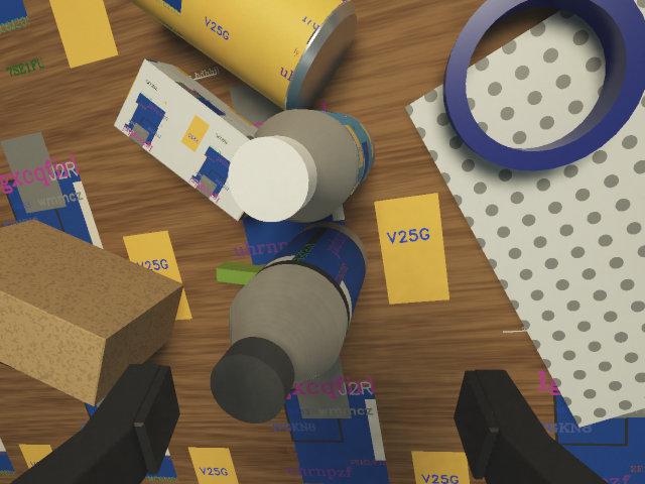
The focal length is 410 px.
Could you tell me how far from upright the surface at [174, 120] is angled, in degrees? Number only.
90
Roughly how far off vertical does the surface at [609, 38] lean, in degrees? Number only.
0
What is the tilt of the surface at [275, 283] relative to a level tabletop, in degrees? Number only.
62
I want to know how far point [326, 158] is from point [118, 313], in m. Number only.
0.192
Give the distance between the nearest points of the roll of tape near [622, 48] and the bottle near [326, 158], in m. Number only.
0.047
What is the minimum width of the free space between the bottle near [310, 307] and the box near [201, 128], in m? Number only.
0.034
